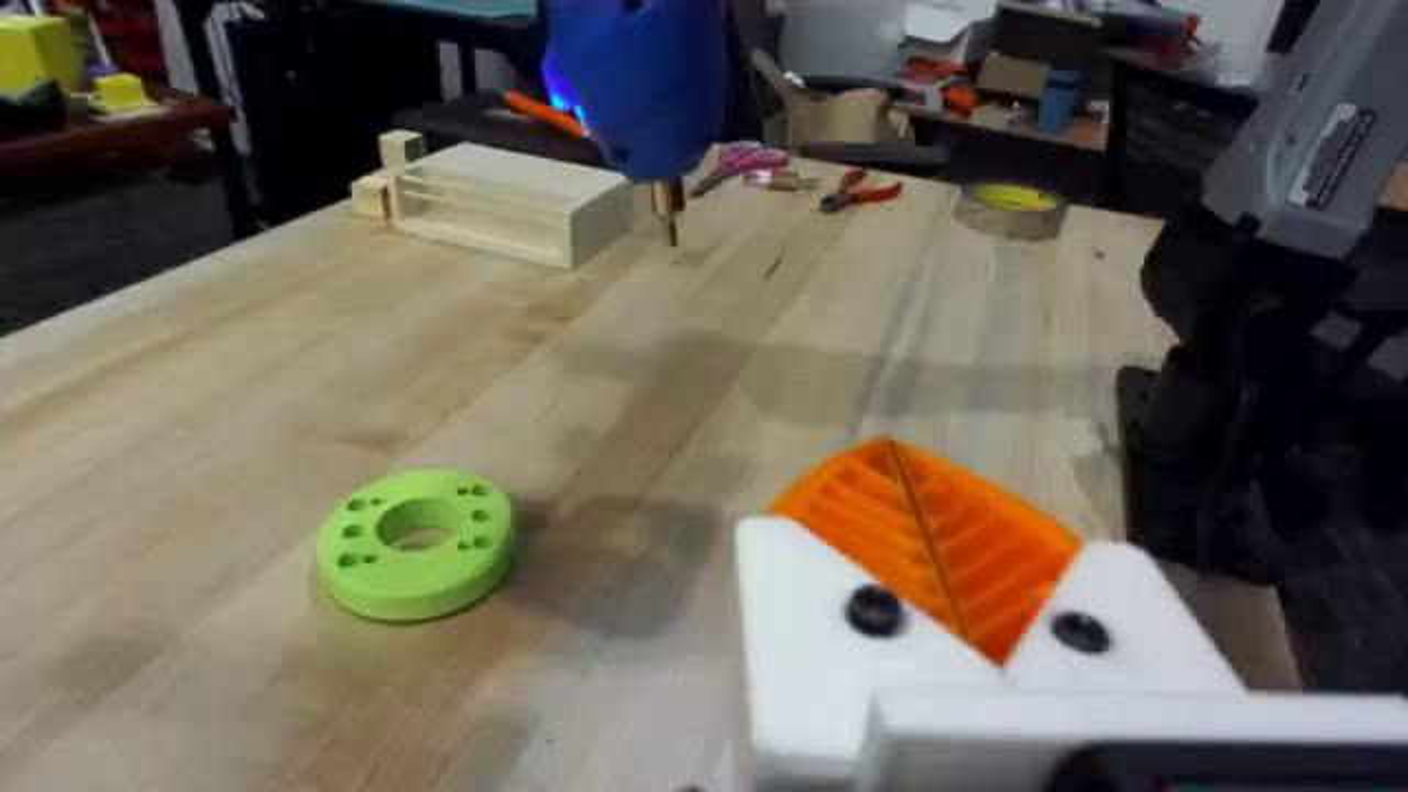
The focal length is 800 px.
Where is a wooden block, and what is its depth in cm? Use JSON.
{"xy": [518, 203], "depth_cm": 67.3}
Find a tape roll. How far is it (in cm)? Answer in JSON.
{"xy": [1013, 207], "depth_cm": 79.3}
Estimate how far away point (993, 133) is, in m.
2.248
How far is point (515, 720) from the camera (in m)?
0.315
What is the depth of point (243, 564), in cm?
37.5
